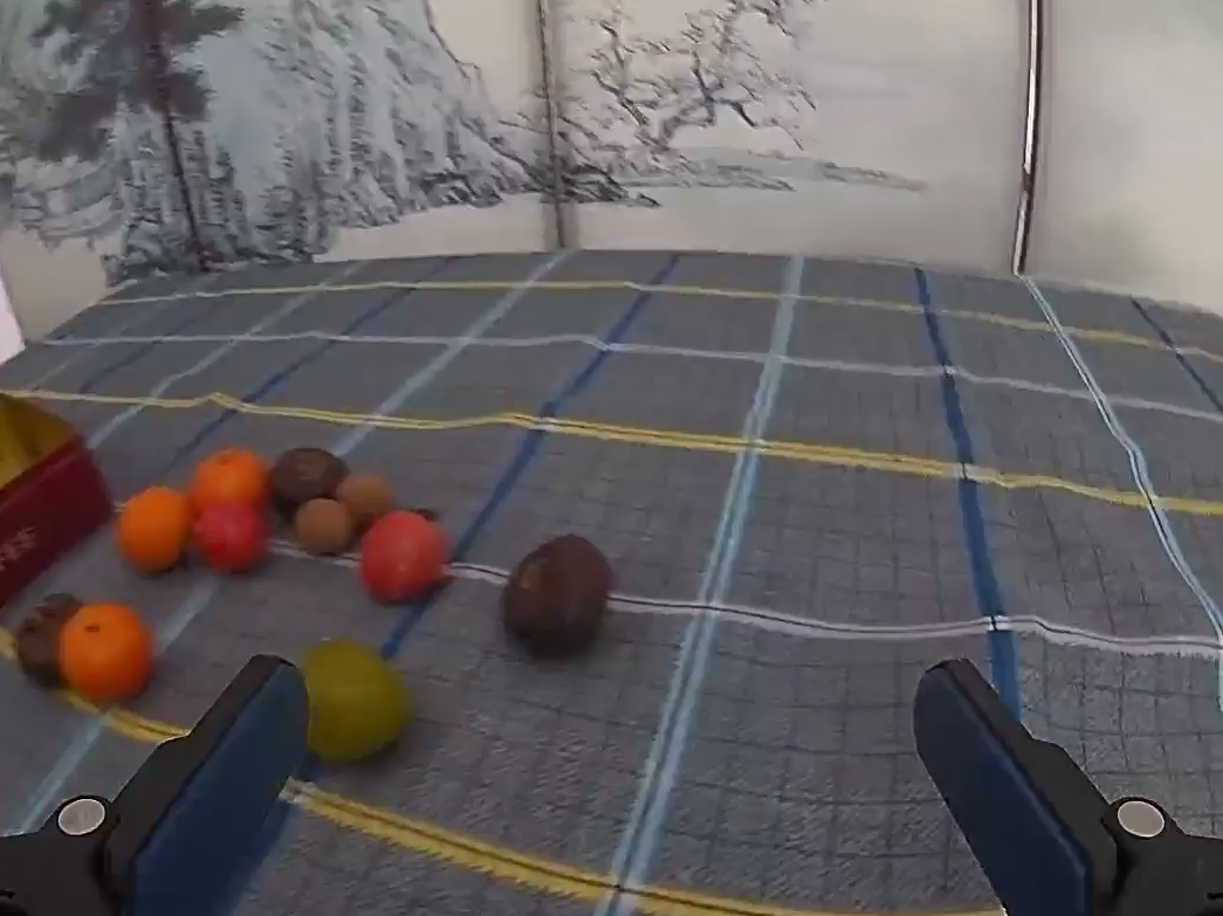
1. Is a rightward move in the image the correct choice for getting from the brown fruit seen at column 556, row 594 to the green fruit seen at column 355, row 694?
No.
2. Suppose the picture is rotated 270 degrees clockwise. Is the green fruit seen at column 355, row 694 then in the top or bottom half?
Bottom.
